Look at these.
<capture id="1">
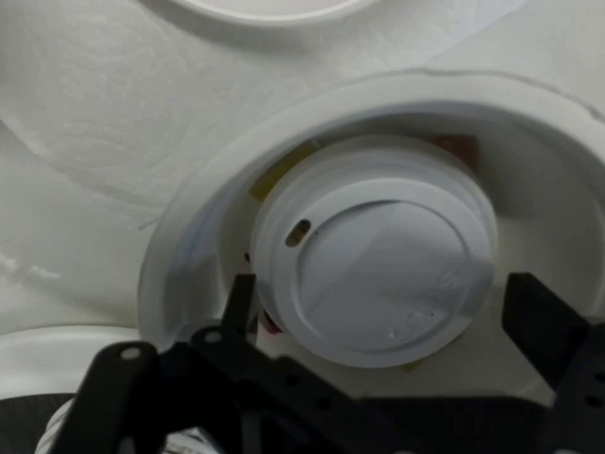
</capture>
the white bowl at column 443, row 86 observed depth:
10.4 cm
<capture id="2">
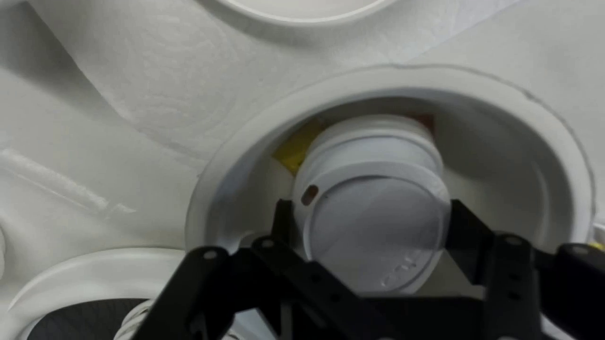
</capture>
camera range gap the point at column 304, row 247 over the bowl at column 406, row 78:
4.3 cm
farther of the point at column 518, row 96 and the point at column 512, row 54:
The point at column 512, row 54
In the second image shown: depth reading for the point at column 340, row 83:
10.4 cm
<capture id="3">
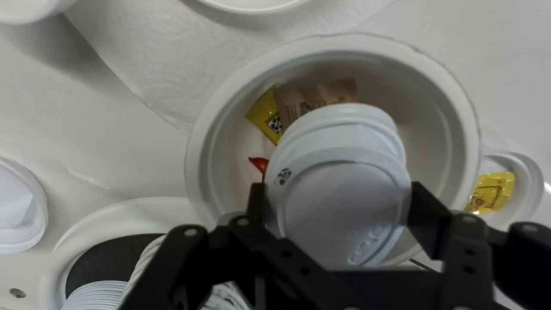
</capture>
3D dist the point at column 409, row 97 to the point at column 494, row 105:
6.9 cm
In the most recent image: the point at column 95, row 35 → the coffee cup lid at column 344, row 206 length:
15.6 cm
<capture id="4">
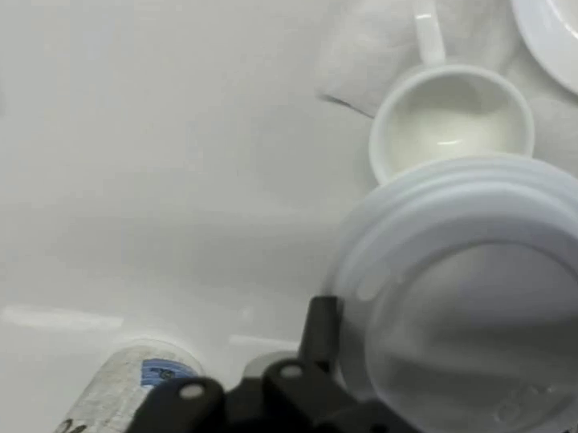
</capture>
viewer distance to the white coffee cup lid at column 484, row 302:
14.1 cm
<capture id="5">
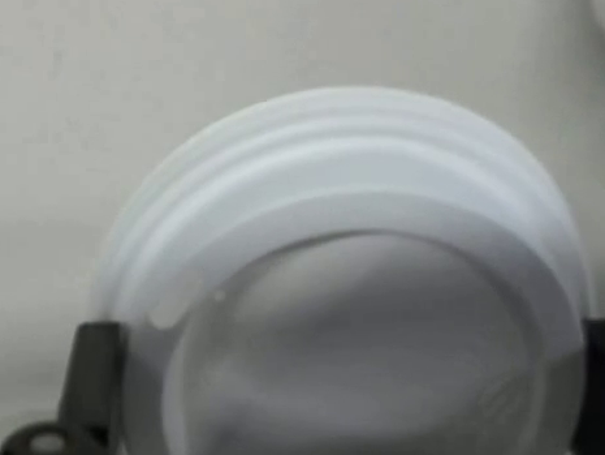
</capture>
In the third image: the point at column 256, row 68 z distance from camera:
13.9 cm
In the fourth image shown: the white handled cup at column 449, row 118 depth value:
25.6 cm
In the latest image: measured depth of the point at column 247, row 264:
14.3 cm
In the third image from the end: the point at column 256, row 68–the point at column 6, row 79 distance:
16.6 cm
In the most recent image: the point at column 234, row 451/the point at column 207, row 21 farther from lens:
The point at column 207, row 21
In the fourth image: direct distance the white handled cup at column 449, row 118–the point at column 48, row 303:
25.1 cm
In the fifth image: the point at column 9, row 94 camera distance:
20.6 cm
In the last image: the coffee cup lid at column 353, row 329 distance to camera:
15.1 cm
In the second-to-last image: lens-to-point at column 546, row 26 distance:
22.3 cm
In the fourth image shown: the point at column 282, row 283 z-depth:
32.9 cm
